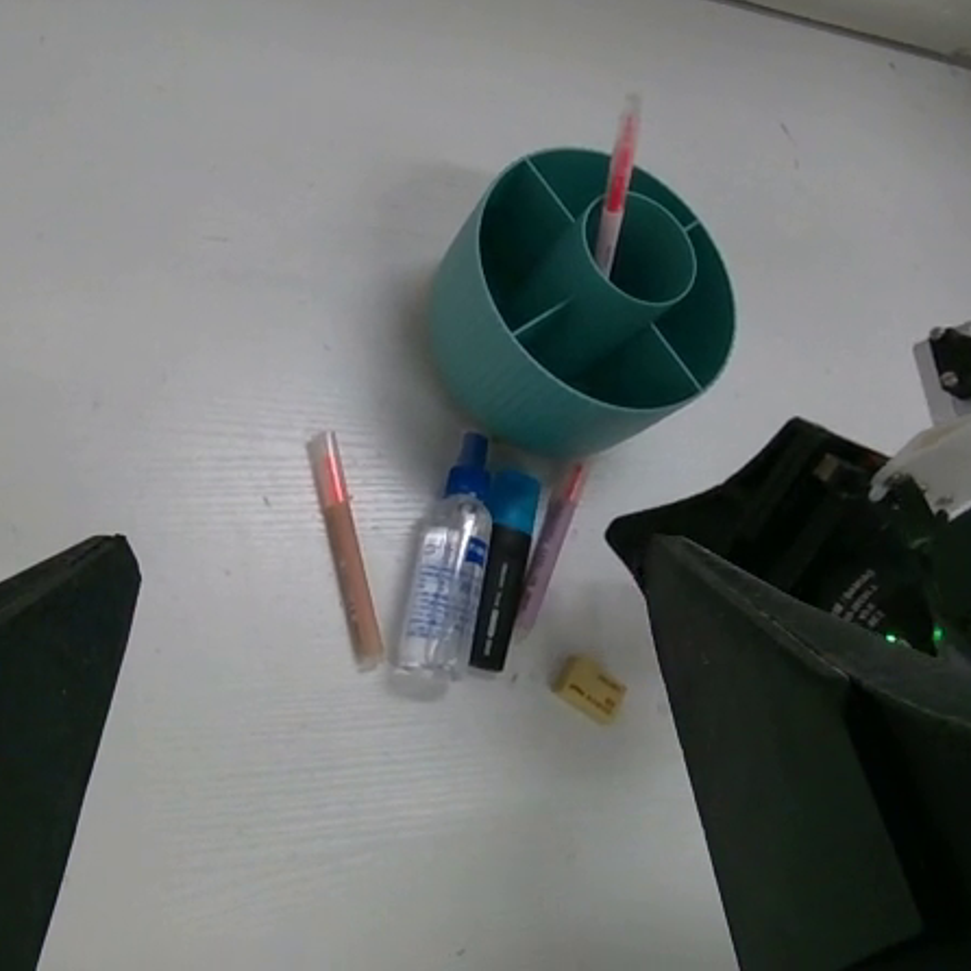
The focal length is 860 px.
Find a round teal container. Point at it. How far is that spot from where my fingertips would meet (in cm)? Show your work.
Where the fingertips would meet: at (388, 553), depth ≈ 14.9 cm
Round teal container: at (562, 355), depth ≈ 43.5 cm
Ahead = object depth − fingertip depth = 43.5 − 14.9 = 28.6 cm
Right of the fingertips ≈ 7.7 cm
Down from the fingertips ≈ -6.9 cm
Distance = √(ahead² + right² + down²) = √(28.6² + 7.7² + (-6.9)²) = 30.4 cm
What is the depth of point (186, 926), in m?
0.347
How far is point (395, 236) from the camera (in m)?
0.493
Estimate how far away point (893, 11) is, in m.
0.748
